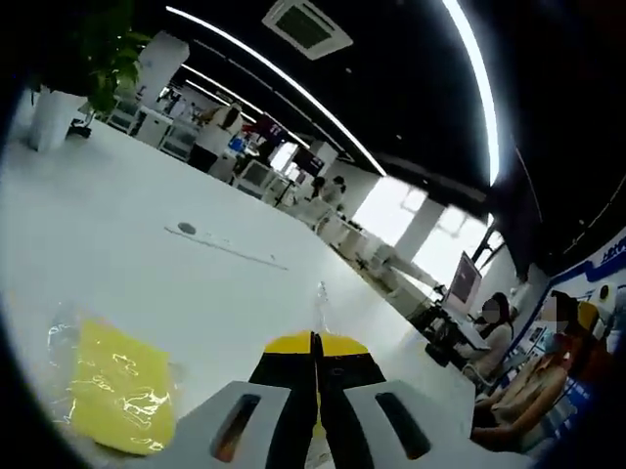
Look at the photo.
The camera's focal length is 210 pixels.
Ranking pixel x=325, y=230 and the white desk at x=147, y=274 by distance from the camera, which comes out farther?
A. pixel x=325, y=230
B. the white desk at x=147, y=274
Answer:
A.
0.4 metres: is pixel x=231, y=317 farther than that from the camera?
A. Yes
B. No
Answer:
B.
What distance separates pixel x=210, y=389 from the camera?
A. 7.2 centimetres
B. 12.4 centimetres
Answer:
B.
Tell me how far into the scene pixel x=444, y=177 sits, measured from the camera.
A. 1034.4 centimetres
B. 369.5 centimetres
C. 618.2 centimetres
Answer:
B.
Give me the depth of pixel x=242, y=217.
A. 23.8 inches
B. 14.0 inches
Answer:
A.
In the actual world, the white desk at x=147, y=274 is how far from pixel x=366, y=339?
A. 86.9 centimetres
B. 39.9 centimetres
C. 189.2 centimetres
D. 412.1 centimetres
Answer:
B.
